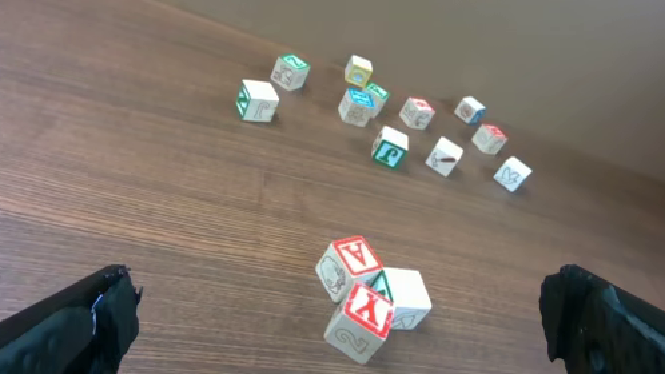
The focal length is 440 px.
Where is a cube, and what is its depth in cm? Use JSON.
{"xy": [359, 326], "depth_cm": 25.4}
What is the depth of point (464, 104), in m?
0.650
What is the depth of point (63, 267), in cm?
23.6
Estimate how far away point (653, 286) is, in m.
0.500
